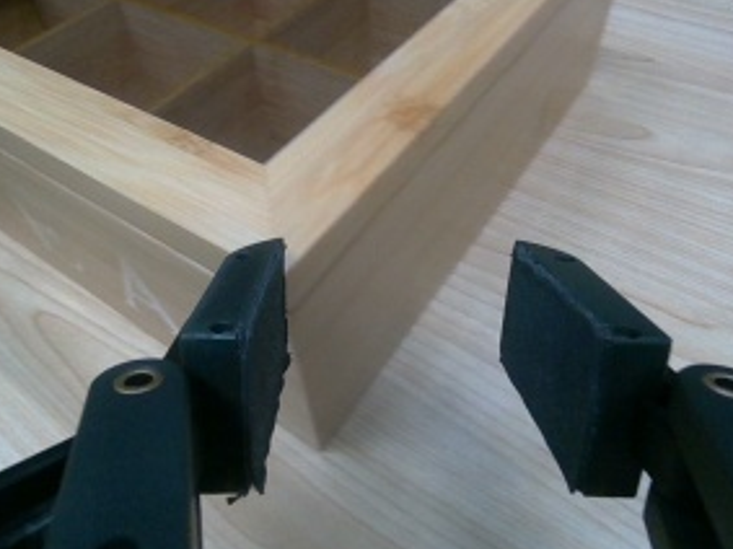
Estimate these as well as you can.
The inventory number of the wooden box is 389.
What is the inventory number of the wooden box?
It is 389.
Hey, which is nearer the camera, the table seen at (726, 185) or pixel (63, 146)?
Pixel (63, 146).
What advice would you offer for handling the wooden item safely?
It should be kept level when lifted so that anything inside does not spill or shift.
Give an estimate of the distance between the table seen at (726, 185) and pixel (389, 392).
6.7 inches.
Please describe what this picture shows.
The picture shows the corner of a compartmented wooden box resting on a light wood-grain surface, with the two dark jaws of a gripper in the foreground.
